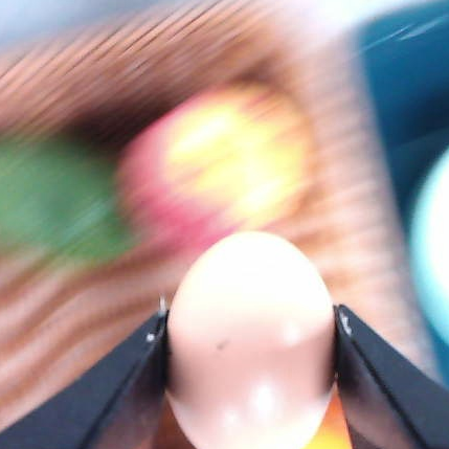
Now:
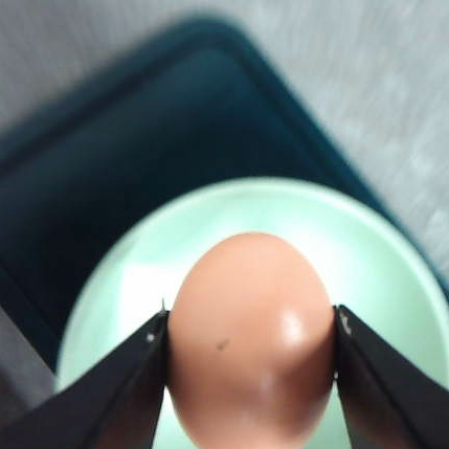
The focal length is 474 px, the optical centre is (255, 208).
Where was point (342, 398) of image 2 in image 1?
on the gripper
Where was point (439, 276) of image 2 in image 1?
out of view
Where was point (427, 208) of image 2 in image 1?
out of view
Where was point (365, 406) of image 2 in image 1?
on the gripper
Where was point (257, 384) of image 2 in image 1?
moved
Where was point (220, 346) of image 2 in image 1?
moved
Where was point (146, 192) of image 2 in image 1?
[446, 104]
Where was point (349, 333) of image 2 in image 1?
on the gripper
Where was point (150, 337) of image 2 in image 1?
on the gripper
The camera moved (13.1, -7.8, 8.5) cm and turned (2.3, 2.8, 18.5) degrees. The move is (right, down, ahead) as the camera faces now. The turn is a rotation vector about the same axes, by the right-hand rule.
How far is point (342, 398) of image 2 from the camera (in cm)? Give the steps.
Same point in image 1: it moves with the camera, so can't triangulate
Depth by eye ≈ 11.1 cm
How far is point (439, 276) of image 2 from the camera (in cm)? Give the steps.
Same point in image 1: out of view, so can't triangulate
Depth by eye ≈ 23.7 cm
